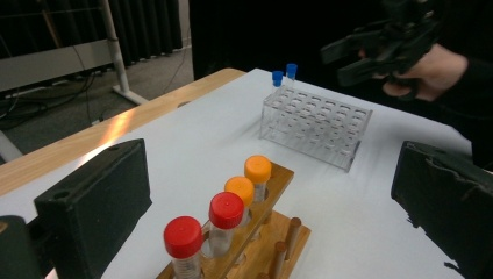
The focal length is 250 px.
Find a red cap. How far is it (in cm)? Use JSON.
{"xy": [181, 235], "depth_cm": 13.6}
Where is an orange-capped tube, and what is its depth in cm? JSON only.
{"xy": [257, 163], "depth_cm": 19.5}
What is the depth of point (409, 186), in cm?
8.1
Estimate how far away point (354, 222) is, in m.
0.31
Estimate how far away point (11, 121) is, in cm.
148.6
